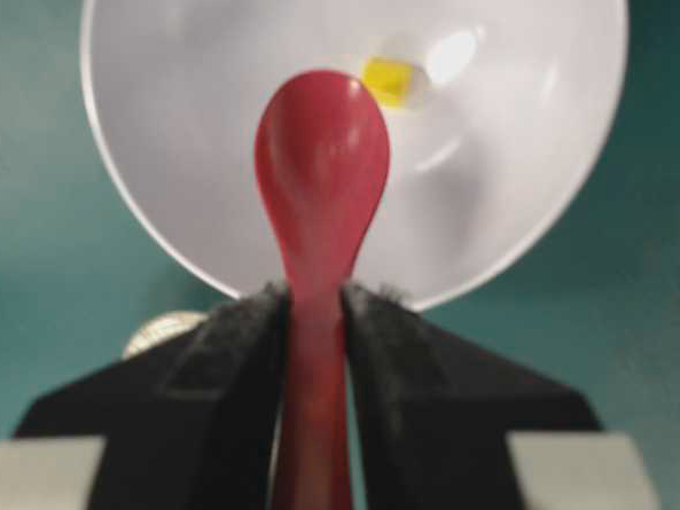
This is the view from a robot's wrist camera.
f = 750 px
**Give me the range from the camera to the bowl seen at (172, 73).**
Roughly 22.7cm.

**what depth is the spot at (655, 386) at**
Roughly 26.2cm.

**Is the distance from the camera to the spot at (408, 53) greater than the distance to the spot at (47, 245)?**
No.

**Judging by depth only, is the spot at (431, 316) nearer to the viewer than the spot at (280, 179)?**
No.

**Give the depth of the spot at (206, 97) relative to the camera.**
Roughly 23.4cm.

